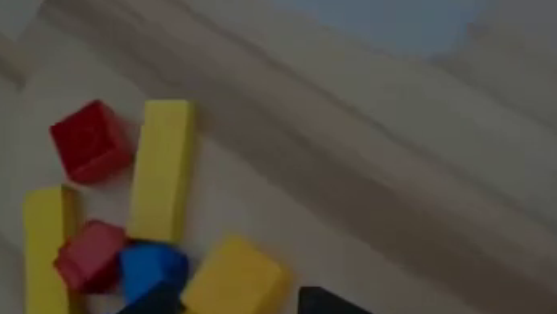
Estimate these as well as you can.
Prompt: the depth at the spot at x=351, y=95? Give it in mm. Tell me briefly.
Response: Seen from the camera, the spot at x=351, y=95 lies at a depth of 267 mm.

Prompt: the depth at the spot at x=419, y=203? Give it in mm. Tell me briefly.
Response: Seen from the camera, the spot at x=419, y=203 lies at a depth of 248 mm.

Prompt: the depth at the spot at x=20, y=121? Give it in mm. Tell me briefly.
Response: Seen from the camera, the spot at x=20, y=121 lies at a depth of 291 mm.

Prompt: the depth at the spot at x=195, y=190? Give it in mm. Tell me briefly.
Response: Seen from the camera, the spot at x=195, y=190 lies at a depth of 264 mm.

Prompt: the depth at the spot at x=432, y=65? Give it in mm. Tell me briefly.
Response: Seen from the camera, the spot at x=432, y=65 lies at a depth of 265 mm.

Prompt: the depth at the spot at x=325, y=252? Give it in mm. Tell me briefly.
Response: Seen from the camera, the spot at x=325, y=252 lies at a depth of 248 mm.

